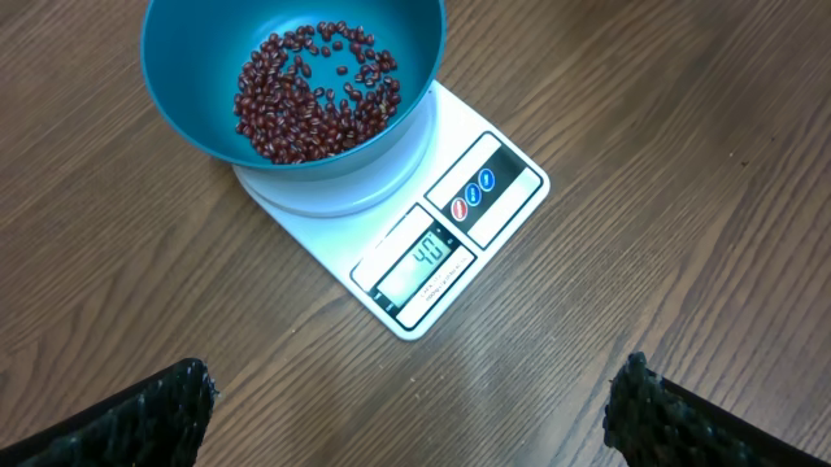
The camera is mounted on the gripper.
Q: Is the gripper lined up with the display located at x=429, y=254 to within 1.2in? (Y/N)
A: N.
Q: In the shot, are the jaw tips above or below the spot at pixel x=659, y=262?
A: Below.
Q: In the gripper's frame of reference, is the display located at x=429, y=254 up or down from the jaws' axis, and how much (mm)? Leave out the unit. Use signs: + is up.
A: -63
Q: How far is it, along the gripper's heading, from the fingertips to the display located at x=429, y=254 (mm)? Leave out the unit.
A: 175
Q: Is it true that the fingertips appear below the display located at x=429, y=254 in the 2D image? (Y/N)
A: Y.
